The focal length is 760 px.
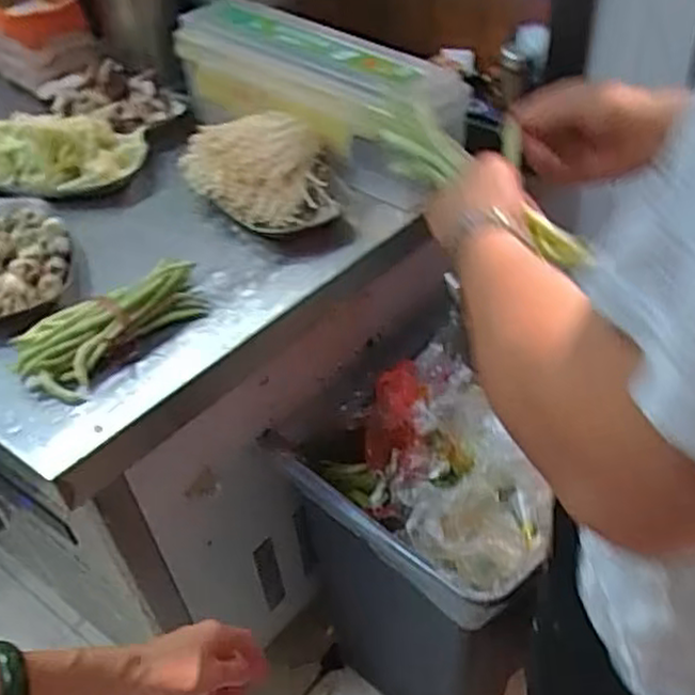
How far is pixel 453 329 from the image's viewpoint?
1.100 metres

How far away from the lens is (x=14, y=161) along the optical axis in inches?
43.31

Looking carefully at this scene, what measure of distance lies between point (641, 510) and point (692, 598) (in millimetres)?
202

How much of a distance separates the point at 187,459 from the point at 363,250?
0.361m

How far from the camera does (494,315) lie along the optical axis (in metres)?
0.410

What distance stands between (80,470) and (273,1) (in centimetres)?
81.1

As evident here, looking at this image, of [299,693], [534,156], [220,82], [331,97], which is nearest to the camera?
[534,156]

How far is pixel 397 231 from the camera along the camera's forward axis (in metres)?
1.070

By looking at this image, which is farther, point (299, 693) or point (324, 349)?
point (299, 693)

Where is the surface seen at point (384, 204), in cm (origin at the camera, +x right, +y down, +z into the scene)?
(5.7, -19.9, 110.5)

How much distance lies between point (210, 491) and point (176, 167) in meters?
0.466

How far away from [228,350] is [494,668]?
80.0cm

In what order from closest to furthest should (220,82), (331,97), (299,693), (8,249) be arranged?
(8,249)
(331,97)
(220,82)
(299,693)

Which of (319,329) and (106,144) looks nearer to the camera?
(319,329)

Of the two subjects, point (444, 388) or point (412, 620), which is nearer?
point (444, 388)

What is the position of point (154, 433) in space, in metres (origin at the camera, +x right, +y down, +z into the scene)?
(-0.203, 0.095, 0.835)

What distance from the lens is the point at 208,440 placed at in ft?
3.071

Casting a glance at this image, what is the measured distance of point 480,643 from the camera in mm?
1309

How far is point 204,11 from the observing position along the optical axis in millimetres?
1289

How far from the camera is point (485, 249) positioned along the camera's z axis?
1.585 ft

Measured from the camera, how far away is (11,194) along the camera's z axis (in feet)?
3.562

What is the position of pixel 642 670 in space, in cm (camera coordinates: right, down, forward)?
(21.4, 23.5, 51.2)

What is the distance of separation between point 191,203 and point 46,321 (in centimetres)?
31.0
